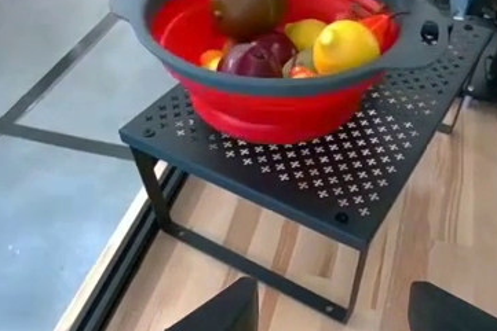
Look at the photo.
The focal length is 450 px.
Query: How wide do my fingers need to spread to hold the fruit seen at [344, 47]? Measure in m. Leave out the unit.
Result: 0.042
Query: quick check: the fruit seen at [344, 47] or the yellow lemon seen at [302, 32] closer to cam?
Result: fruit
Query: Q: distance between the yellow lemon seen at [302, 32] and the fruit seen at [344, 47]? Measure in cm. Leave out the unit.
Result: 10.2
